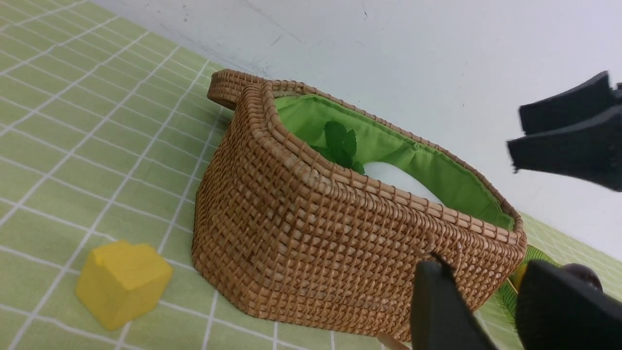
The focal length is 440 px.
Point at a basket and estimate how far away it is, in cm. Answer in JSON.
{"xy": [315, 234], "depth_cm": 28.3}
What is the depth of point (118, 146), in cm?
39.4
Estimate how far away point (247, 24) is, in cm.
66.9
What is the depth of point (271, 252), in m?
0.288
